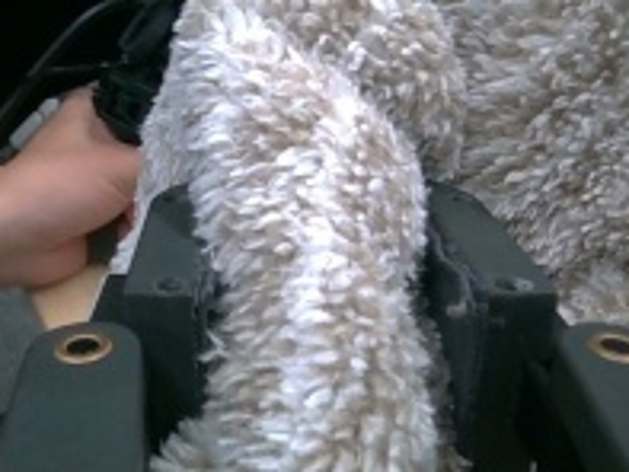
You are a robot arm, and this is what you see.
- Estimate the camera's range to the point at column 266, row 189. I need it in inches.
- 3.3 in
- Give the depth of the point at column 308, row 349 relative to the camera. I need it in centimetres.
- 7.4 cm
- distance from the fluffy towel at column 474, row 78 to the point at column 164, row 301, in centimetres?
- 6.4 cm
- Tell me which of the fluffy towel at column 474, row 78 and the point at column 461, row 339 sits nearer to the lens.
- The point at column 461, row 339
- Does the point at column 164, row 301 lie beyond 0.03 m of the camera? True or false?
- True
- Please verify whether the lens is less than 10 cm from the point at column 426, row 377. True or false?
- True
